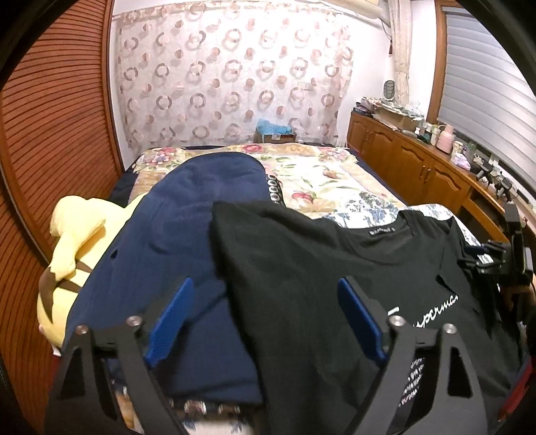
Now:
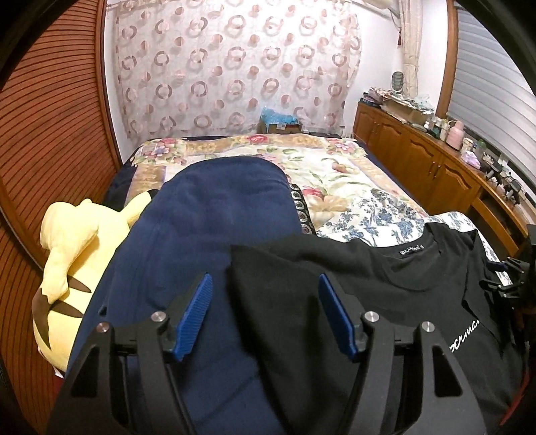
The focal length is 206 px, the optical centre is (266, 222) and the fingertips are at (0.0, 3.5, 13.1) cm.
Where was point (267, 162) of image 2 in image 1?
[250, 157]
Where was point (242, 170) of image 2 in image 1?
[228, 161]
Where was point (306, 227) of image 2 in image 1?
[277, 203]
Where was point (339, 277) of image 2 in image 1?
[304, 242]
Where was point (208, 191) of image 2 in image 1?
[200, 176]
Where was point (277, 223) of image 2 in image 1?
[252, 196]
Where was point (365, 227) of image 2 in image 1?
[338, 213]
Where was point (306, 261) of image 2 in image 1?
[271, 221]
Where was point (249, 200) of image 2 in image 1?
[232, 181]
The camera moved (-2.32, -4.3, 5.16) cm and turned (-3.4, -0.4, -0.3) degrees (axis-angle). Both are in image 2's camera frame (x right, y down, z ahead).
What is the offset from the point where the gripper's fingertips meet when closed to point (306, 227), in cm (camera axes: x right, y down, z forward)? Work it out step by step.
Same point in image 1: (277, 203)
Lens distortion: small
Corrected for the turn = (277, 203) rotated by (3.4, 0.4, 0.3) degrees = (279, 191)
Shift in y = 191 − 227 = -36 px
Pixels from centre = 191 − 222 = -31 px
Depth = (focal length × move down − pixels from centre × move ahead) ÷ shift = (206 × (-4.3) − (-31) × 5.16) ÷ (-36) = (-885.8 − (-159.96)) ÷ (-36) = -725.84 ÷ (-36) = 20.2 cm
Right of the camera = (x − centre x) × depth ÷ focal length = (306 − 266) × 20.2 ÷ 206 = 3.9 cm
Down from the camera = (y − centre y) × depth ÷ focal length = (227 − 222) × 20.2 ÷ 206 = 0.5 cm
From the fingertips = (right, down, depth) − fingertips = (3.9, 0.5, 20.2) − (0.0, 3.5, 13.1) = (3.9, -3.0, 7.1) cm
Between the fingers? no
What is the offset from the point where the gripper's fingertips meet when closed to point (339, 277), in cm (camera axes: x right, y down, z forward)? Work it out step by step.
Same point in image 1: (304, 242)
Lens distortion: too large to triangulate
Depth ≈ 16.8 cm
Right of the camera ≈ 6.4 cm
Down from the camera ≈ 4.9 cm
From the fingertips = (right, down, depth) − fingertips = (6.4, 4.9, 16.8) − (0.0, 3.5, 13.1) = (6.4, 1.4, 3.7) cm
Between the fingers? no
